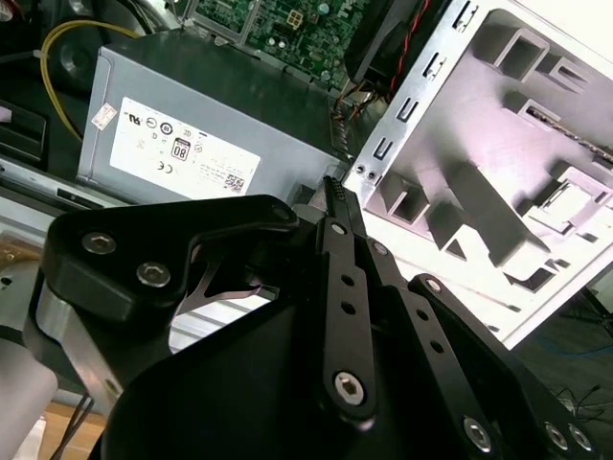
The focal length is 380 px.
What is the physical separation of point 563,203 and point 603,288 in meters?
1.279

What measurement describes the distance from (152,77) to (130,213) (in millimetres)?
129

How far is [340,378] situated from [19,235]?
50.4 cm

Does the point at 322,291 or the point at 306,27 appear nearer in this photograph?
the point at 322,291

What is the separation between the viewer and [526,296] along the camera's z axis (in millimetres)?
466

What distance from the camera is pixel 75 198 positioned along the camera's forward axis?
0.716ft

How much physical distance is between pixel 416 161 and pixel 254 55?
0.180 metres

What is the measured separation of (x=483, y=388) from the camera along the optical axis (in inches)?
3.70

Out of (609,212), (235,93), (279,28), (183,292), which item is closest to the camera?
(183,292)

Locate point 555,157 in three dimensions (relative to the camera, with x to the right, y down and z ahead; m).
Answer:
(0.241, -0.067, 0.363)

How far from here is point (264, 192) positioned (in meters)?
0.222

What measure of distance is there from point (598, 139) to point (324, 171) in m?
0.302

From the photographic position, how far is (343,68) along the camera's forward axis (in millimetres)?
317

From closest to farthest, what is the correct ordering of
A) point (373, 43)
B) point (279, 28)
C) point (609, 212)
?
point (373, 43) → point (279, 28) → point (609, 212)

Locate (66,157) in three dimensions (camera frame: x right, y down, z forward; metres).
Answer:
(-0.154, -0.045, 0.242)

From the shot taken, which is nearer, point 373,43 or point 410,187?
point 373,43

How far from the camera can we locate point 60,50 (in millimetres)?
325

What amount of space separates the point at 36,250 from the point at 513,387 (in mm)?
515

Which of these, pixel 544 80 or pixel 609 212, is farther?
pixel 609 212

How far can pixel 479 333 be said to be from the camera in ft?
0.338

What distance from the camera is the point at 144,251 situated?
3.20 inches

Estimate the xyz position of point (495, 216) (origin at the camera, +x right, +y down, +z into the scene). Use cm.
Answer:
(14.8, -0.8, 29.3)

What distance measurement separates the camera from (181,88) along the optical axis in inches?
7.61
